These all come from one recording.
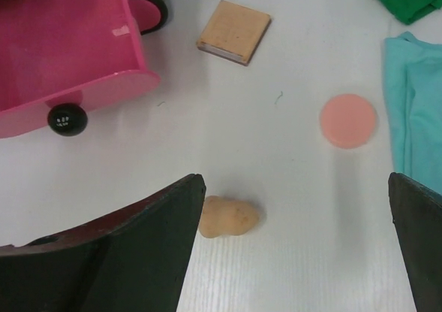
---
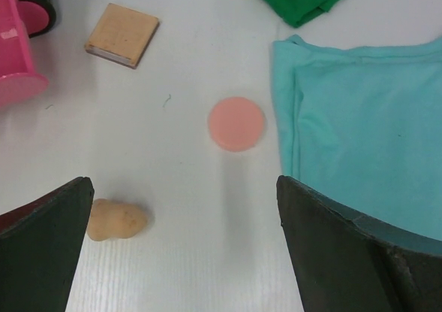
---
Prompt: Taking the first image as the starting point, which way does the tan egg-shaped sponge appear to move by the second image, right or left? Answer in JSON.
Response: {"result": "left"}

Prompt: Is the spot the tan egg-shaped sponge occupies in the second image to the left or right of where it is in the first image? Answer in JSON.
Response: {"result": "left"}

